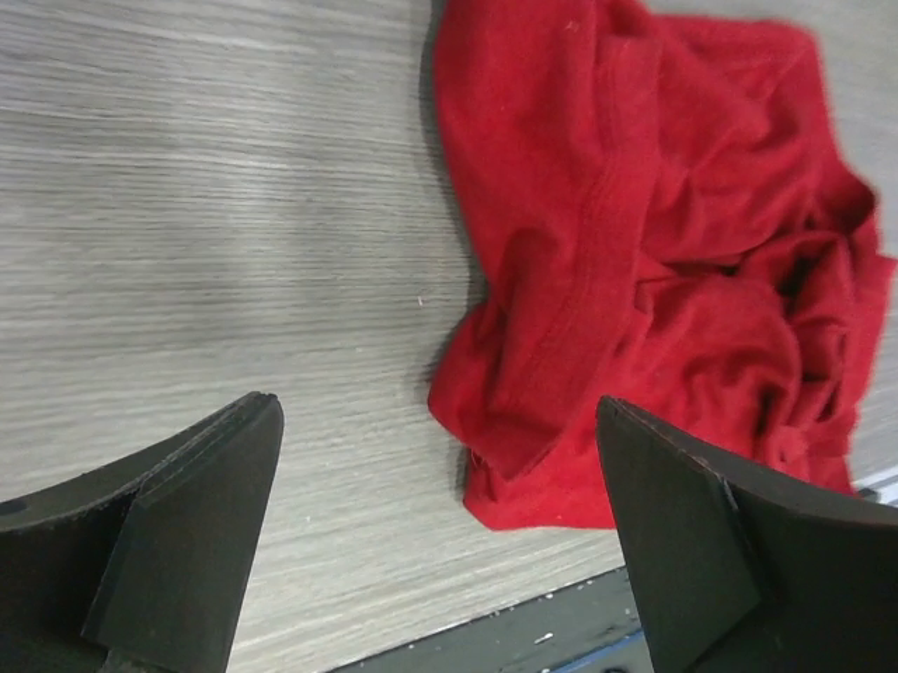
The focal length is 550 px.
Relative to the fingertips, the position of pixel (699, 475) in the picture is lower.
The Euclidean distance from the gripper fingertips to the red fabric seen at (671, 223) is 16.6 cm.
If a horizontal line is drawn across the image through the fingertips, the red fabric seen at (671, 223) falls above it.
